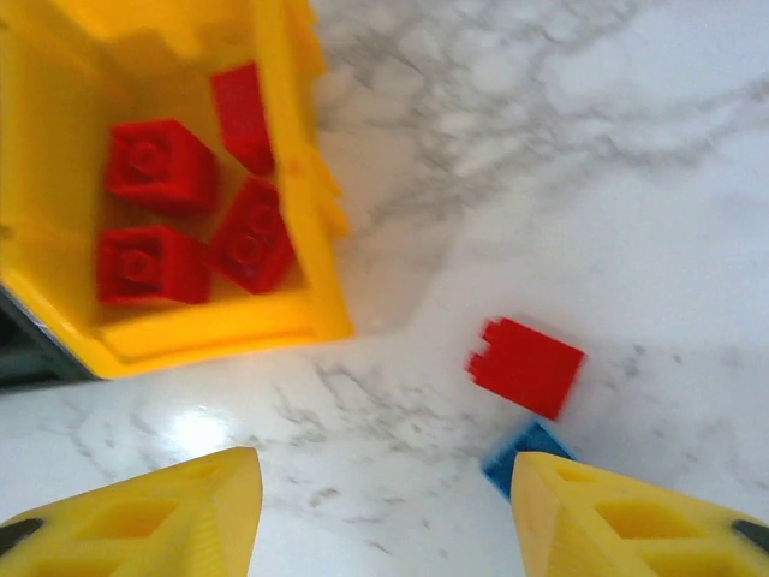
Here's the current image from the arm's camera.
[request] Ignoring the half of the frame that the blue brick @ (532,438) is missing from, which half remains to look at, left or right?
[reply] right
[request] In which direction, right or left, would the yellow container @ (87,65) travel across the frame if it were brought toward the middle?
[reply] right
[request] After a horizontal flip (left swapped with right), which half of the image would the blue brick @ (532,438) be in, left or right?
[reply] left
